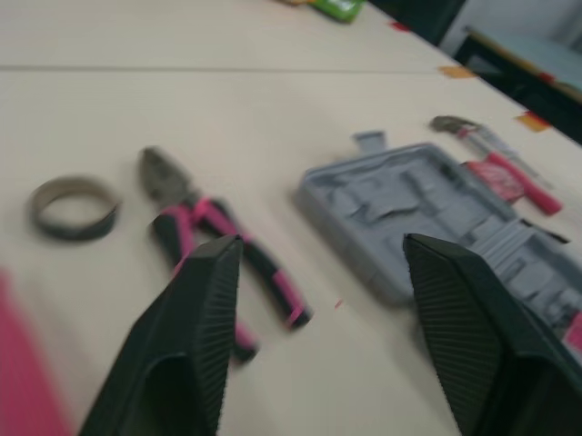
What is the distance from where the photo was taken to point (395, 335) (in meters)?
0.210

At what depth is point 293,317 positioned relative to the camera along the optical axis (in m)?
0.188

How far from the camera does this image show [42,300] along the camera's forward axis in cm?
15.5

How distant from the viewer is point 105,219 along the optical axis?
0.600ft

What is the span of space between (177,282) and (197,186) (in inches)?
6.70

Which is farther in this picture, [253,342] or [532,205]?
[532,205]

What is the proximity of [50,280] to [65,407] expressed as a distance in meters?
0.058

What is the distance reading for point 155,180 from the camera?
215 millimetres

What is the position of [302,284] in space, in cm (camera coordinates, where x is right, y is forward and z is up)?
(0.7, 21.1, -3.9)

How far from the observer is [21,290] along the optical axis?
155 millimetres

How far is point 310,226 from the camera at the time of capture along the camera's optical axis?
247 mm

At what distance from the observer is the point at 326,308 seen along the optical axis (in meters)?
0.206

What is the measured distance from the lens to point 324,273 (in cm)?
22.3

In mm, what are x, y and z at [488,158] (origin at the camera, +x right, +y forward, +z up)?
(250, 448, 76)

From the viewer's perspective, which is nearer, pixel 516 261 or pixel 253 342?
pixel 253 342

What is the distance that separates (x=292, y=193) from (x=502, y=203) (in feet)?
0.725

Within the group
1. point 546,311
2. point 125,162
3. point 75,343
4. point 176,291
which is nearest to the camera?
point 176,291

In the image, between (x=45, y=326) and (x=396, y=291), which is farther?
(x=396, y=291)

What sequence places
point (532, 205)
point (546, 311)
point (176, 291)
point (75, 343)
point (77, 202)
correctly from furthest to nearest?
1. point (532, 205)
2. point (546, 311)
3. point (77, 202)
4. point (75, 343)
5. point (176, 291)

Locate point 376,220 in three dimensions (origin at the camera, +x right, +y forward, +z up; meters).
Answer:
(0.064, 0.268, -0.001)

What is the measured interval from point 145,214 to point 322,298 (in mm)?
113

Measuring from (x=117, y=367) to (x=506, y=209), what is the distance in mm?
370
